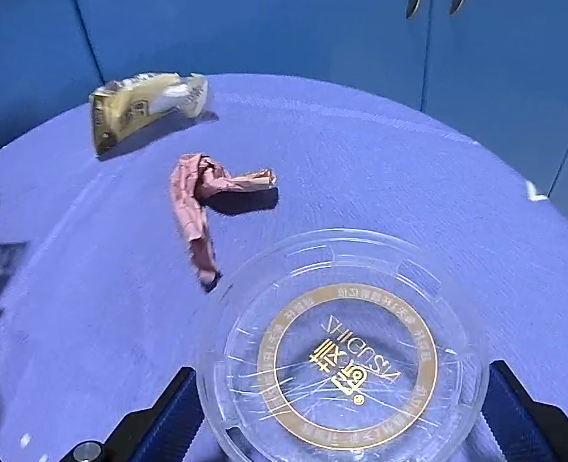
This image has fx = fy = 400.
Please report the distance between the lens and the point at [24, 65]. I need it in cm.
32.7 centimeters

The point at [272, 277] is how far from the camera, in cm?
13.6 centimeters

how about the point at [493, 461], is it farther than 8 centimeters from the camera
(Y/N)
Y

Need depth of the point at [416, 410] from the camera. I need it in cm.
10.2 centimeters

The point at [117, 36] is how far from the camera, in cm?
34.3 centimeters

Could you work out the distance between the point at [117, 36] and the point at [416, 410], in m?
0.401 meters

